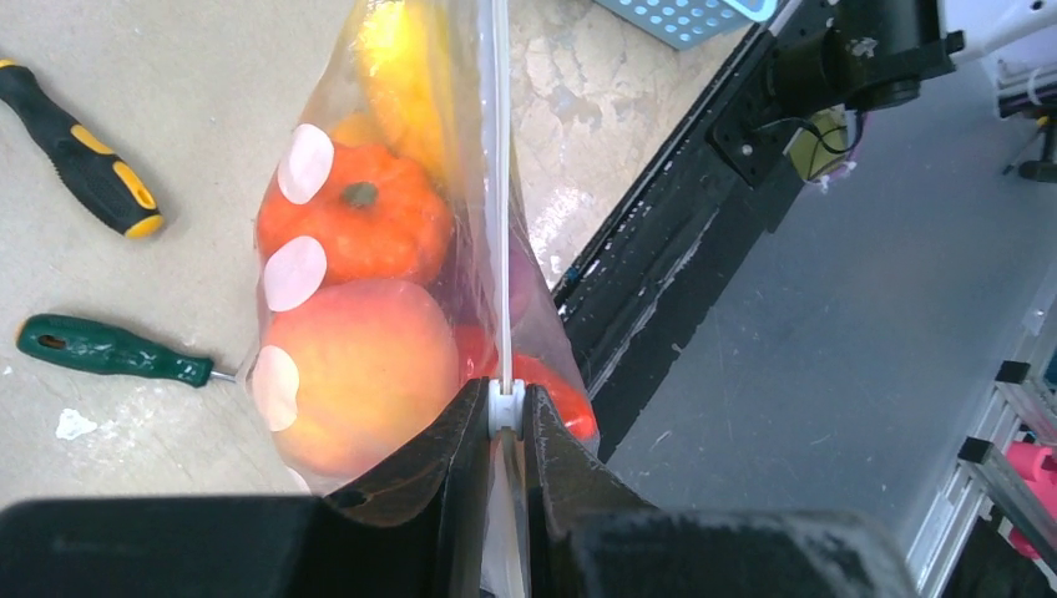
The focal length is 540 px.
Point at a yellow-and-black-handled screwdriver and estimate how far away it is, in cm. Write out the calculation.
Location: (97, 175)
Opposite edges: (55, 168), (90, 132)
Apparent size = √((90 - 55)² + (168 - 132)²) = 50 px
Physical size ≈ 2.5 cm
Depth = focal length · physical size / apparent size = 540 · 2.5 / 50 = 27.0 cm
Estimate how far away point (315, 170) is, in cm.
20.0
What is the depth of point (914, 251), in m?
0.576
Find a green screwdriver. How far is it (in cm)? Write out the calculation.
Location: (79, 343)
Opposite edges: (124, 374), (132, 332)
Apparent size = √((132 - 124)² + (374 - 332)²) = 43 px
Physical size ≈ 2.3 cm
Depth = focal length · physical size / apparent size = 540 · 2.3 / 43 = 28.9 cm
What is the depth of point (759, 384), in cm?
49.2
